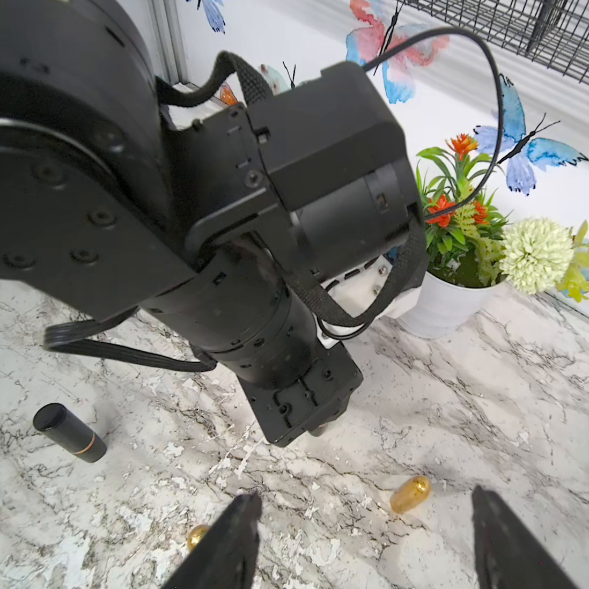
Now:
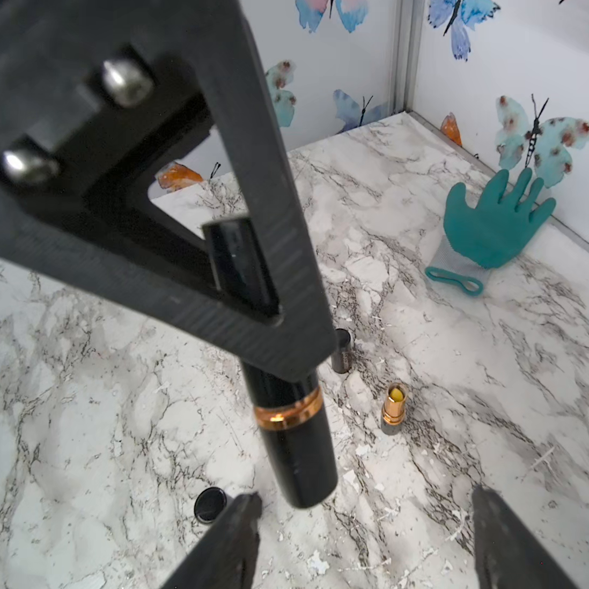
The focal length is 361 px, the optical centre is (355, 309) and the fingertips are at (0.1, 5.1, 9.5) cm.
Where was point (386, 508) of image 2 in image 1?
[224, 393]
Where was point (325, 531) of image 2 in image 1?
[175, 427]
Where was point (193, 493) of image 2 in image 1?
[32, 446]
